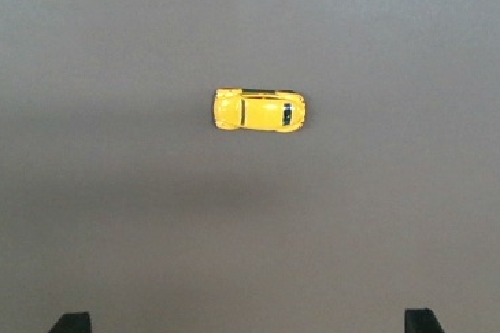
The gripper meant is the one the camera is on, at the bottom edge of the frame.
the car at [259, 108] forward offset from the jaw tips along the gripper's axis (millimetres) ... 434
